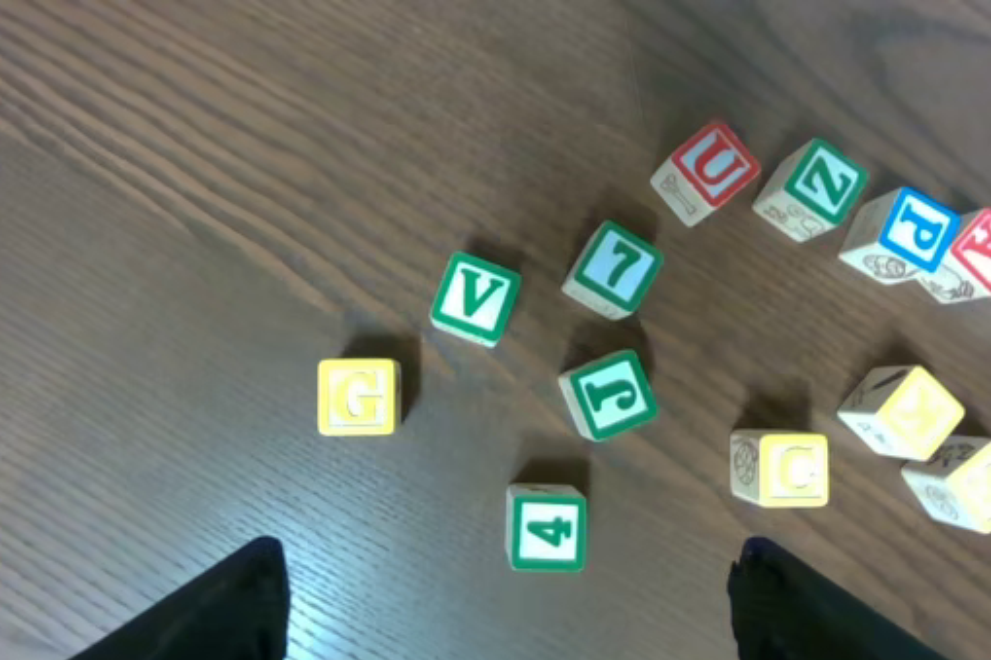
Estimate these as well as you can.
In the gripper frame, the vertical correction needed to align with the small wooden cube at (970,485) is 3.9 in down.
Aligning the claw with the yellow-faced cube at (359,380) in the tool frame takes 2.3 in left and 2.0 in down.
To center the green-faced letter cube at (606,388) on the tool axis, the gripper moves 1.7 in right and 2.2 in down.
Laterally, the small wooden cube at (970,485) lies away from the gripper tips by 7.9 in right.
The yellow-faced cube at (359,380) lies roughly 6.7 in from the fingertips.
